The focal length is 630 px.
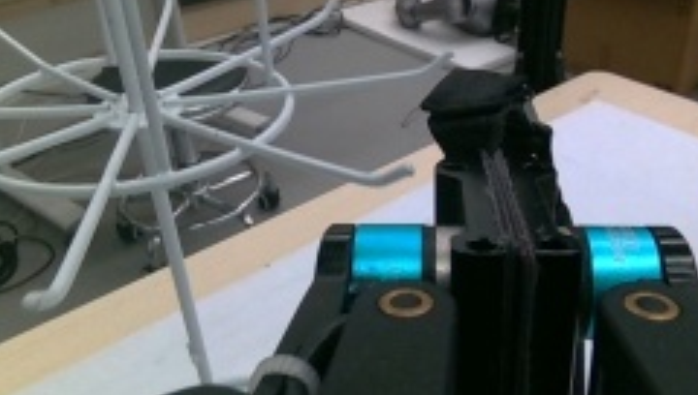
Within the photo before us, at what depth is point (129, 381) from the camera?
1.263ft

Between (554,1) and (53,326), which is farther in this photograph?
(554,1)

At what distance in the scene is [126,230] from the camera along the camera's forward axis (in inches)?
65.57

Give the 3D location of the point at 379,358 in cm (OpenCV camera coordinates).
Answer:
(0.3, 1.6, 6.5)

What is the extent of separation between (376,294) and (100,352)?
37.2 cm

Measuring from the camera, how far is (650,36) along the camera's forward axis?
199.4 centimetres

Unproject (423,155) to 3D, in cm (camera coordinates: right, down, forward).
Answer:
(7.2, -4.0, 59.8)

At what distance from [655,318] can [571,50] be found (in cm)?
239.2

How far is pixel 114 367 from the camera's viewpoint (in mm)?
396

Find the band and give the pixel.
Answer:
(481, 111)

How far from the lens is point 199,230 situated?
1657 millimetres

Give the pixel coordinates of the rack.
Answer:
[138,117]

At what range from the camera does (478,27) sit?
2.527m

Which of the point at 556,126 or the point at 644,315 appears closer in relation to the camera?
the point at 644,315

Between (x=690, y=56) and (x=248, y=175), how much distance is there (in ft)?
4.871

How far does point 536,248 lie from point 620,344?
21mm

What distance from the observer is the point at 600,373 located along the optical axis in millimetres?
72

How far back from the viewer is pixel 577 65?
7.425 ft

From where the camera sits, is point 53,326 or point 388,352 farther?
point 53,326
